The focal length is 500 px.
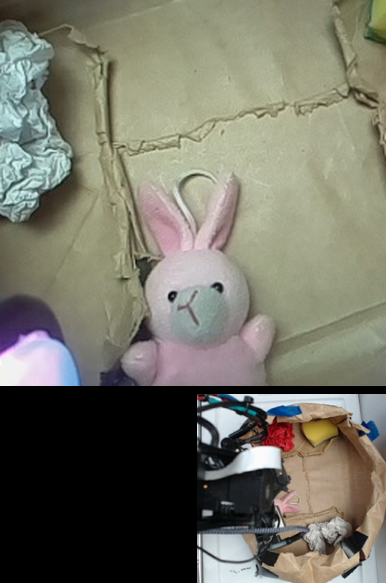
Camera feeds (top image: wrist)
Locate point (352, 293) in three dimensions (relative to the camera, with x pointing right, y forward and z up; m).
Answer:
(0.063, 0.194, -0.040)

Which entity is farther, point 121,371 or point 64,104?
point 64,104

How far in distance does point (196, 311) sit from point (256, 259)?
1.78 inches

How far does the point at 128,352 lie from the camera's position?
169mm

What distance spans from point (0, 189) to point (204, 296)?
79 millimetres

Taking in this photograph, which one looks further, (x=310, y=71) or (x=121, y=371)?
(x=310, y=71)

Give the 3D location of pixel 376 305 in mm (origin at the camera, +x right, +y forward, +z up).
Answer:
(72, 193, -45)

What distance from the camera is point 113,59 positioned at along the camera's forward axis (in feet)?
0.704

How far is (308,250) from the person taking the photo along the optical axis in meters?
0.198

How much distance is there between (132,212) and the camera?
19.7 cm

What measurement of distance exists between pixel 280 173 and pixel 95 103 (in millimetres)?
82

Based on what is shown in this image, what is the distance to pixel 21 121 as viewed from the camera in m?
0.178

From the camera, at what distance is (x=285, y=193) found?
20.1cm

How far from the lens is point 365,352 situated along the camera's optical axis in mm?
190

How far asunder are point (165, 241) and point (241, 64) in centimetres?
8.3

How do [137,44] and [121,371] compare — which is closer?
[121,371]

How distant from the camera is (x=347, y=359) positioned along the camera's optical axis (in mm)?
190

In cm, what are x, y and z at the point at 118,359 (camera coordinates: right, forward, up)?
(-2.5, 17.2, -5.6)

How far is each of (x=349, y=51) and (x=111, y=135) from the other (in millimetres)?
105

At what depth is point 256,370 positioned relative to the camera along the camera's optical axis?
17.5 cm

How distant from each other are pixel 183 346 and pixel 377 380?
3.01 inches
